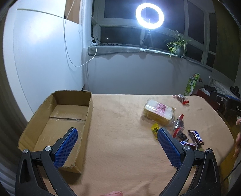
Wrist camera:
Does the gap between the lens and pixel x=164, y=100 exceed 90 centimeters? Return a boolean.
False
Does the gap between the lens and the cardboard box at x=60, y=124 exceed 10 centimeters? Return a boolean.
True
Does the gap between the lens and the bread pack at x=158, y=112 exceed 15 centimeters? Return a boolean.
True
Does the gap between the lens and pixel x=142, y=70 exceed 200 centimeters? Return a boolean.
False
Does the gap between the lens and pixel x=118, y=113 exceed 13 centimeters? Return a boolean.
True
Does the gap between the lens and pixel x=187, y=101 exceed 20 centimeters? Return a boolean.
True
